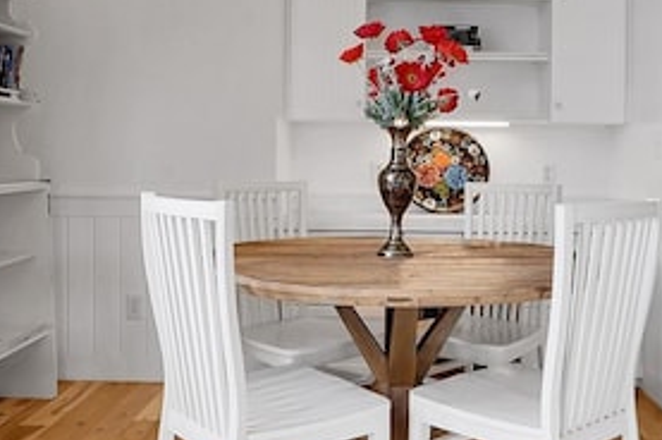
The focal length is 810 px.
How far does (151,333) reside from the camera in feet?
12.3

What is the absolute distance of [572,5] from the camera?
147 inches

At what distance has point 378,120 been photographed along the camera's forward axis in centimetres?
239

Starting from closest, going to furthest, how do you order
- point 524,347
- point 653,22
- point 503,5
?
point 524,347 < point 653,22 < point 503,5

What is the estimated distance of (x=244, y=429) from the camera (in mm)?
1827

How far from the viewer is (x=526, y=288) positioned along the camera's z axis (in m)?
1.98

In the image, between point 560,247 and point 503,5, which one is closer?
point 560,247

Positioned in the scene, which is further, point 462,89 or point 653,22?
point 462,89

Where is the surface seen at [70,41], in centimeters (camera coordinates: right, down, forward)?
(-117, -81, 372)

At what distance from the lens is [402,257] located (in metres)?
2.52

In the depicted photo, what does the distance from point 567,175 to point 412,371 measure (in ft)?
7.31

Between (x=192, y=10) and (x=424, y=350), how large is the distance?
2.10 m

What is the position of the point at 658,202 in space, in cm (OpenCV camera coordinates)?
(143, -8, 342)

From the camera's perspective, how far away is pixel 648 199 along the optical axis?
352 cm

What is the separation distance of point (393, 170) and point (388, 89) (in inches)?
9.8

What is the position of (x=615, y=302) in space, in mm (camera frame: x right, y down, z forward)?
(665, 191, 1847)

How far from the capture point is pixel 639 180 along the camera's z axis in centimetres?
365

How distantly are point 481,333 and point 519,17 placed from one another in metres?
2.11

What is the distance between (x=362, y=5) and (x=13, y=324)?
2107mm

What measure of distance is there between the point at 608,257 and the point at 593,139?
8.35ft

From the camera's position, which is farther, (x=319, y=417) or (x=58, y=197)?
(x=58, y=197)

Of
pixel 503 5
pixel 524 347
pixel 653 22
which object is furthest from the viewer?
pixel 503 5

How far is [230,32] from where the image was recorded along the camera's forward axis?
3.69 m
